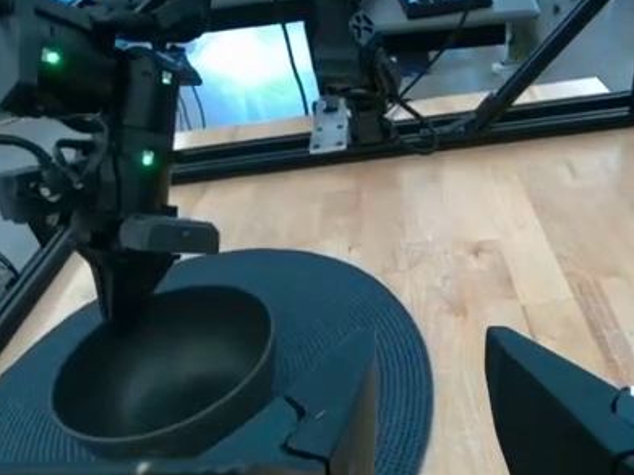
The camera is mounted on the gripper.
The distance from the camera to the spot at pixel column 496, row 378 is 94 millimeters.
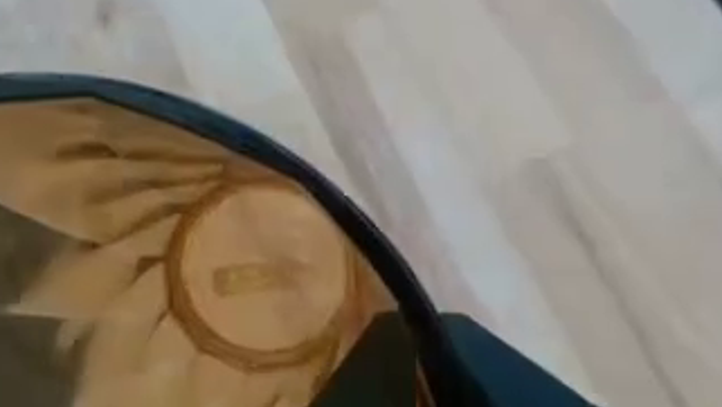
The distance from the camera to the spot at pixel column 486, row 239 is 285 millimeters.
